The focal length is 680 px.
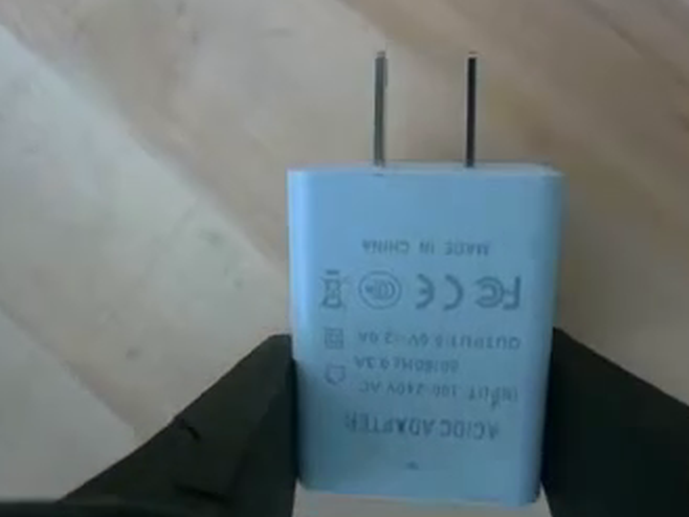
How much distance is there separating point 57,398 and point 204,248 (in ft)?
0.148

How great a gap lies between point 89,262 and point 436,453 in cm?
7.9

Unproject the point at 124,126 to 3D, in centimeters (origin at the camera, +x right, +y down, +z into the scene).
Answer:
(-4.2, -2.5, 12.9)

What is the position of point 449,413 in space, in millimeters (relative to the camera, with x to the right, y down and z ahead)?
(14, 21, 94)

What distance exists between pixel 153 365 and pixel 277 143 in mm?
50

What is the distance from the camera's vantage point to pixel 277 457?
84 mm

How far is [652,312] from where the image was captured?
114 mm

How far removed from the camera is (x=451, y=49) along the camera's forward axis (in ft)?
0.379

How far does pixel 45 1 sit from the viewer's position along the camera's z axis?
5.11 inches

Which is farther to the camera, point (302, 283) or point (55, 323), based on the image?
point (55, 323)

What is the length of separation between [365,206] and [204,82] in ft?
0.171

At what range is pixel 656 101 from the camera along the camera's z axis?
11.0 cm

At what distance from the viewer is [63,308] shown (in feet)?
0.448

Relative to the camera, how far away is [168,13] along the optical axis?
0.125 meters

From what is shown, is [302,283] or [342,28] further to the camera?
[342,28]

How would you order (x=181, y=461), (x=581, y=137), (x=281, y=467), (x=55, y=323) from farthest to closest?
(x=55, y=323)
(x=581, y=137)
(x=281, y=467)
(x=181, y=461)

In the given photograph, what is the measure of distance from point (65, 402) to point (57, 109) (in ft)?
0.192

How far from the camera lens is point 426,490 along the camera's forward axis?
0.315 feet

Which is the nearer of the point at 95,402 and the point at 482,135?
the point at 482,135

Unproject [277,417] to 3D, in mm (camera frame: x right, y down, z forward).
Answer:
(-8, 19, 83)

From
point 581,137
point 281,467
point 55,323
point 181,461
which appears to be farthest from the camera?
point 55,323

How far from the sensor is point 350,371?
0.094 metres
